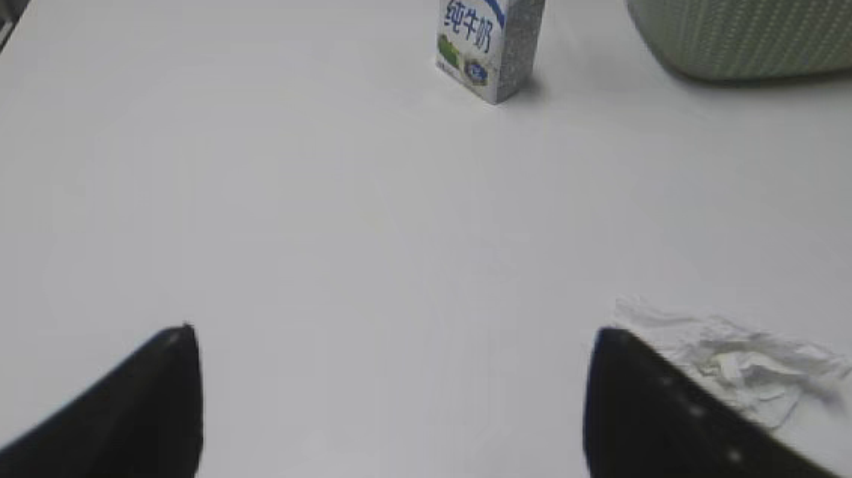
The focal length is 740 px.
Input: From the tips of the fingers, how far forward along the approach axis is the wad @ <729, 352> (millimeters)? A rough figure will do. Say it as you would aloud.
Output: Two hundred seventeen millimetres.
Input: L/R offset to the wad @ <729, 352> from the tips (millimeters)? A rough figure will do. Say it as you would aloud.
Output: One hundred seventy millimetres right.
